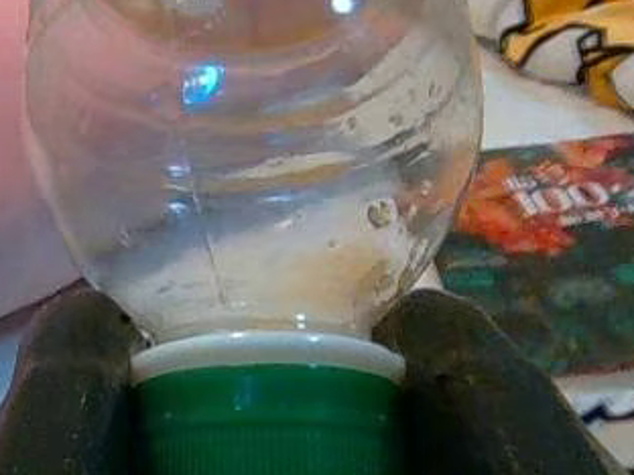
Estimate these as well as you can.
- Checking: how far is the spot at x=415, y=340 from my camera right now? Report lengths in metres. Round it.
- about 0.09 metres
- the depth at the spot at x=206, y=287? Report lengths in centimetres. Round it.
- about 8 centimetres
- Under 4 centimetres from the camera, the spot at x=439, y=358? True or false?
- false
